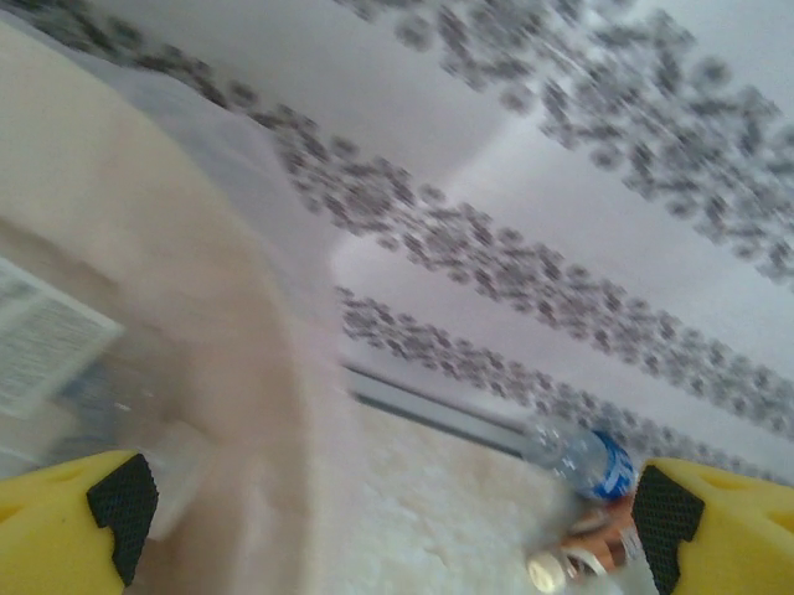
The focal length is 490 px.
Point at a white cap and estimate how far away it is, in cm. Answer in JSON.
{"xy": [547, 570], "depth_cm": 46.0}
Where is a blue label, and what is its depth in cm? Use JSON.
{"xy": [618, 476], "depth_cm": 51.8}
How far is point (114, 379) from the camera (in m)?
0.187
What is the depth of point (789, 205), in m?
0.262
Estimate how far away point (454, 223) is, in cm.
31.4
